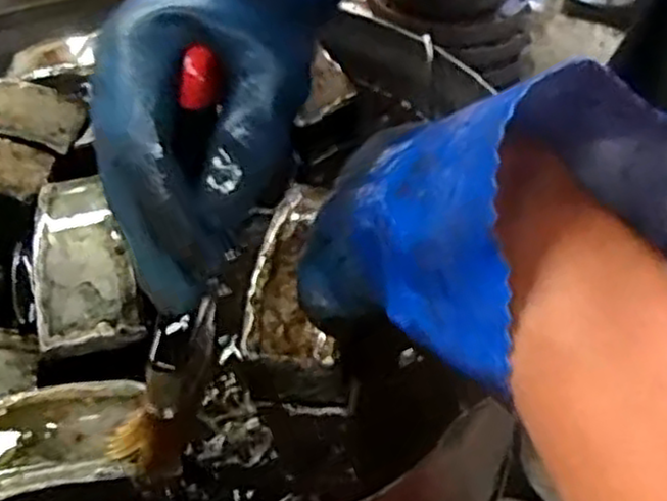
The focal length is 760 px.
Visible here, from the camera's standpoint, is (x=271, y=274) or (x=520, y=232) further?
(x=271, y=274)

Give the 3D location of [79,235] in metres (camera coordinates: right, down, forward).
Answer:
(-0.162, -0.010, 0.481)

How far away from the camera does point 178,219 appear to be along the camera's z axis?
0.29 m

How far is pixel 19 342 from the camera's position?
1.449 ft

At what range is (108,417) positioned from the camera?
0.39 metres

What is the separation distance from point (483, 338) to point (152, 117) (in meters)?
0.15

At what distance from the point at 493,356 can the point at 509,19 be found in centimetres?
106.8

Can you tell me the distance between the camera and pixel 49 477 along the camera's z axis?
0.35 m

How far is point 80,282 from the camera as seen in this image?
0.46 meters

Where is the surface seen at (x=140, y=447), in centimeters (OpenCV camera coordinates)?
(-9.2, 9.4, 36.5)

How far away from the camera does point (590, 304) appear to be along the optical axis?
0.648 ft

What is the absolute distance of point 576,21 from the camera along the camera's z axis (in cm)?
137.9

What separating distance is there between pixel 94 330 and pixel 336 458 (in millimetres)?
160

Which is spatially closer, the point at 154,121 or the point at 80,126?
the point at 154,121

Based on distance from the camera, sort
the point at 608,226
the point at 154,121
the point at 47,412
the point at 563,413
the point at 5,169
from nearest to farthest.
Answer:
1. the point at 563,413
2. the point at 608,226
3. the point at 154,121
4. the point at 47,412
5. the point at 5,169

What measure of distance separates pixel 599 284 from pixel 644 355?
0.02 m

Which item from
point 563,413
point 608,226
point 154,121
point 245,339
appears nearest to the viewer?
point 563,413

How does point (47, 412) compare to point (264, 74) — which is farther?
point (47, 412)

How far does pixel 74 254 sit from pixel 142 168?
0.695 feet

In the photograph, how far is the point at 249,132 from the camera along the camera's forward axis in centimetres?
29.4

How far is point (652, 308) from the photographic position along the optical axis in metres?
0.19

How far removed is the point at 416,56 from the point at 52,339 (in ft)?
1.27

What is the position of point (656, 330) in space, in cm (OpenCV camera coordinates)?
(7.9, 1.9, 18.7)
